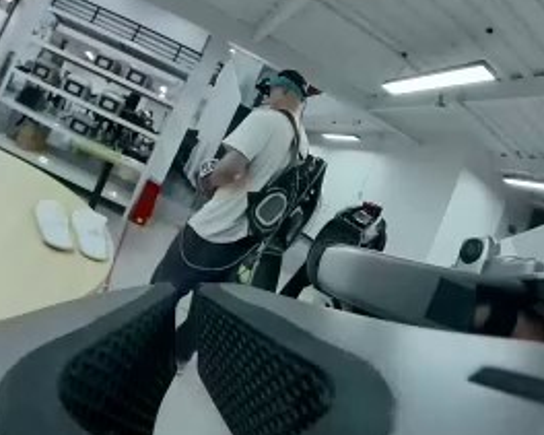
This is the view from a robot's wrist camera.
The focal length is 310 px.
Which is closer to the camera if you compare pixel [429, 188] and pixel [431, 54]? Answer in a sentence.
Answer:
I'd say pixel [431, 54].
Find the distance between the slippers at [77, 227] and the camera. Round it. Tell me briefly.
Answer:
Somewhere near 0.8m.
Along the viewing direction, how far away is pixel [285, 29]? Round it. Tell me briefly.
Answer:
3.5m from the camera.
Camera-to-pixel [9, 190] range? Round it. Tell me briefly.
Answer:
Looks like 0.7m.
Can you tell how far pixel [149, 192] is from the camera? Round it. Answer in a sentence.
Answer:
The depth is 3.5m.
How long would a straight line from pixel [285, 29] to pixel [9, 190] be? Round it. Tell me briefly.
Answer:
About 3.8m apart.
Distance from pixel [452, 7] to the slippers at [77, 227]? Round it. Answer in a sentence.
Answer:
It comes to 2.9m.
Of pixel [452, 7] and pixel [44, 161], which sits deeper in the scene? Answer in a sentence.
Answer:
Pixel [44, 161] is more distant.
